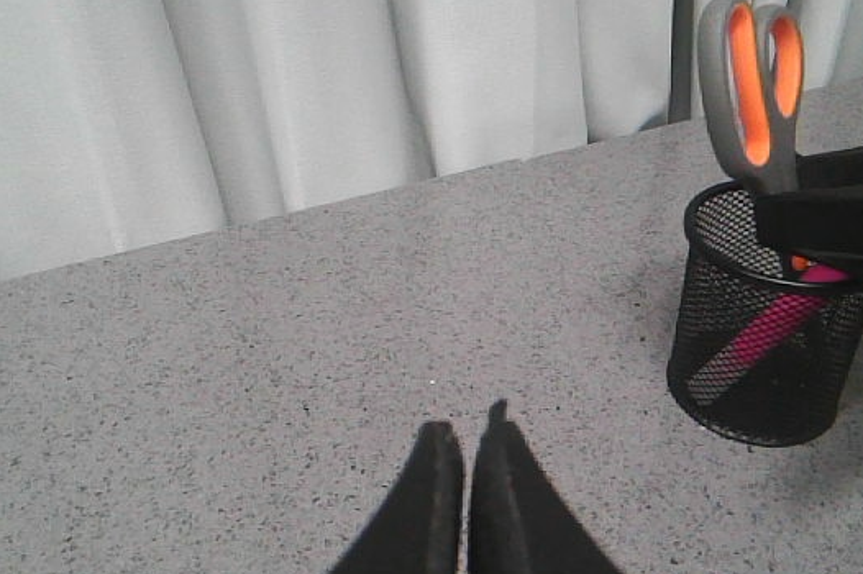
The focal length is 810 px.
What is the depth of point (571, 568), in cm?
7.6
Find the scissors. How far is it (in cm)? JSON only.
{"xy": [750, 51], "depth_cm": 29.3}
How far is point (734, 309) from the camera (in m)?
0.36
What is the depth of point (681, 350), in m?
0.40
